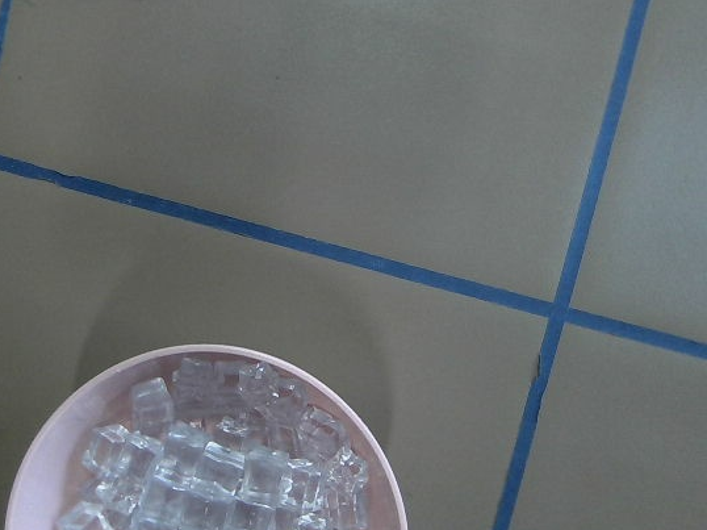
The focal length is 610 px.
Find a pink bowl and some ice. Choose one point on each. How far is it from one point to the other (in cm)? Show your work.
Pink bowl: pixel (51, 472), depth: about 33.3 cm
Ice: pixel (83, 525), depth: about 33.9 cm
Offset across the image: about 3.5 cm
Depth offset = 33.9 - 33.3 = 0.6 cm
Total distance = sqrt(offset across the image^2 + depth offset^2) = sqrt(3.5^2 + 0.6^2) = 3.6 cm
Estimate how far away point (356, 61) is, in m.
0.402
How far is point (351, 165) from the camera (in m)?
0.401
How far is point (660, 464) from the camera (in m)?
0.394
